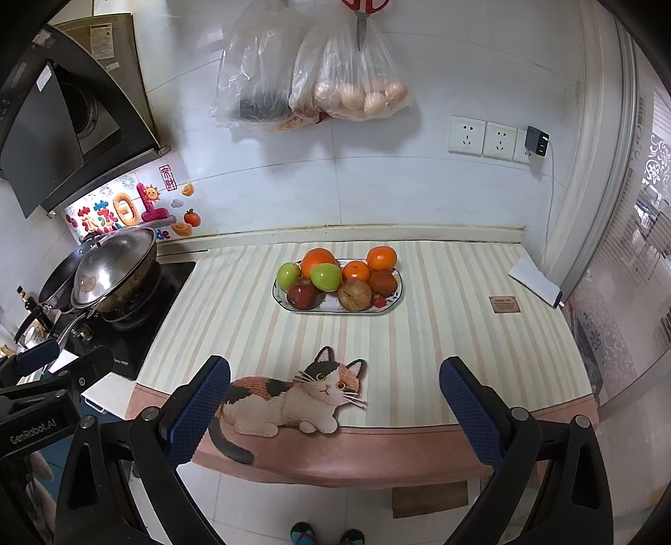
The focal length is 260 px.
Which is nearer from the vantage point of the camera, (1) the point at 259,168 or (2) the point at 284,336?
(2) the point at 284,336

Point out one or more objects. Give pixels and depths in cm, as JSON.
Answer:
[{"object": "brown tag", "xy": [504, 304], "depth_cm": 48.9}, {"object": "white card", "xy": [535, 282], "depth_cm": 50.5}, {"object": "oval white plate", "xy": [392, 303], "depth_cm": 49.3}]

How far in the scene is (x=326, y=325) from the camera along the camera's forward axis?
509mm

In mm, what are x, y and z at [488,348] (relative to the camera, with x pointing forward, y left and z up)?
(424, -300, -122)

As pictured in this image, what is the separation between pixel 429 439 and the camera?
0.328 m

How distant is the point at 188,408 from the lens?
0.246 ft

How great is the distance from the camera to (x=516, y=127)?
0.406 m

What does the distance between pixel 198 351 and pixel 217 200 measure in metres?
0.407

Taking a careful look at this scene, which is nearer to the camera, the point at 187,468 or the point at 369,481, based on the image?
the point at 369,481

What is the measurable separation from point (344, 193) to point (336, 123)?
0.181 meters

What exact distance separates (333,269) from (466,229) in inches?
16.22

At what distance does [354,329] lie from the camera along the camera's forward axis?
19.57 inches

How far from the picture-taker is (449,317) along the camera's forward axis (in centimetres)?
48.9

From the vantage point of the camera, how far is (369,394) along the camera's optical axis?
0.399 meters

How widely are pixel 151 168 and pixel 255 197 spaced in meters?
0.347

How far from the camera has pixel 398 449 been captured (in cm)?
32.6

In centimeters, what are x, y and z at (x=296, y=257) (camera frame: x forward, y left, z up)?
(67.4, 9.4, 7.3)

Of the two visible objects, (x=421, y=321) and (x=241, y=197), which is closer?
(x=421, y=321)
